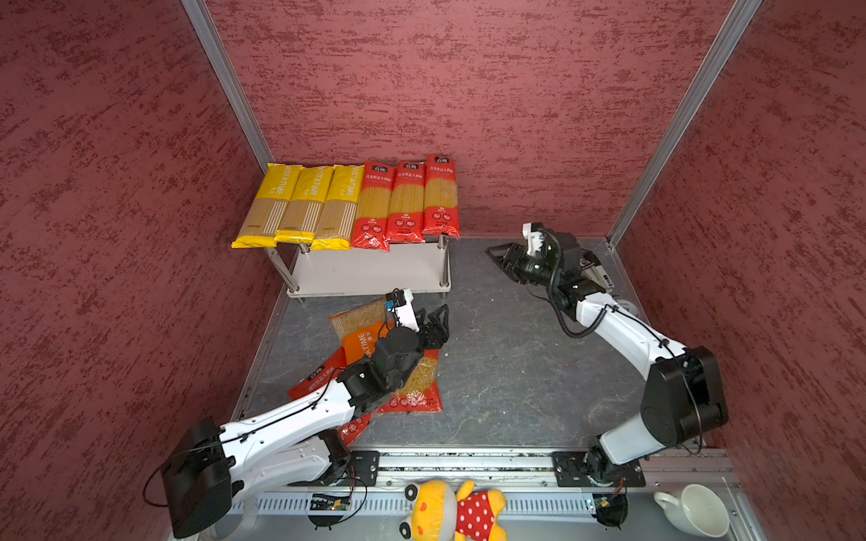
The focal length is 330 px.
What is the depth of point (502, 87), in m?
0.842
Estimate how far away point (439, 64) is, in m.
0.800
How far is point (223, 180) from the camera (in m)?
0.831
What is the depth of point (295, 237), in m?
0.721
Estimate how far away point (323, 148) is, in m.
0.983
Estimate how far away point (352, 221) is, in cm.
75.7
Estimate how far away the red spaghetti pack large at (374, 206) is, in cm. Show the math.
Actual size ≈ 7.8 cm
Opposite edges: (357, 204), (390, 207)
Size in the image = √((390 − 357)² + (207 − 204)²) = 33 px
Distance from the camera = focal length × actual size ÷ size in the image = 330 × 7.8 ÷ 33 = 78.0 cm
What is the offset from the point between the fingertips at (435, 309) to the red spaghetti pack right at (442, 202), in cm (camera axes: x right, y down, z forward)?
1.6, -25.6, 3.1
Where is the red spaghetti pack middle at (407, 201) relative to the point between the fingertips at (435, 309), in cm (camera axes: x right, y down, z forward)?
-6.9, -25.7, 2.5
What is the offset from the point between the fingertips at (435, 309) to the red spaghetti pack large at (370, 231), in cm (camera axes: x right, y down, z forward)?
-14.4, -18.0, -3.0
